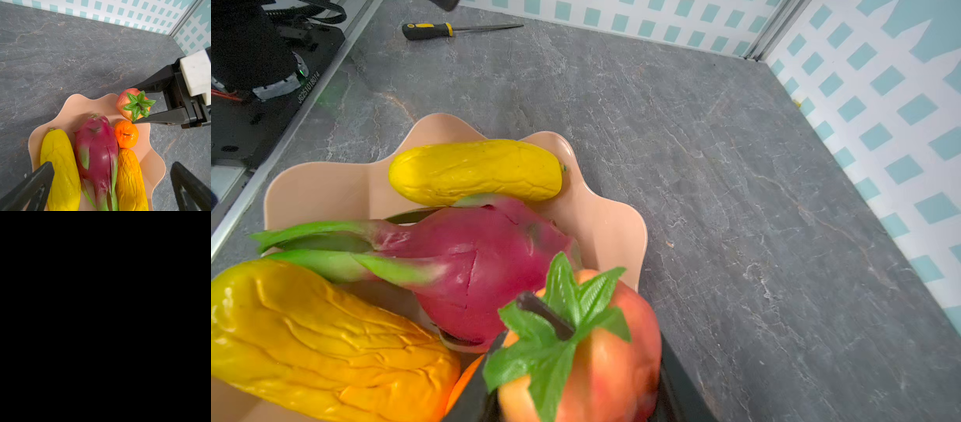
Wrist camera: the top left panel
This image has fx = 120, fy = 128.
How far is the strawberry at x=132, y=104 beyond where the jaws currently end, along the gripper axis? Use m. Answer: Around 0.097 metres to go.
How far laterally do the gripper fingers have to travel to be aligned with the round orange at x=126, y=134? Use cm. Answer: 3.5 centimetres to the right, roughly.
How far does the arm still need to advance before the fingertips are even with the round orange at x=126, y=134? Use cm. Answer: That'd be 13.4 centimetres.
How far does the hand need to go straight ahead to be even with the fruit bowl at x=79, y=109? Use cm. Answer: That'd be 16.3 centimetres.
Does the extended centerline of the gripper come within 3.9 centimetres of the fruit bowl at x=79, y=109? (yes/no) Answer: No
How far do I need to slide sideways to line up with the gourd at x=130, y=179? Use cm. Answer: Close to 3.6 centimetres to the right.
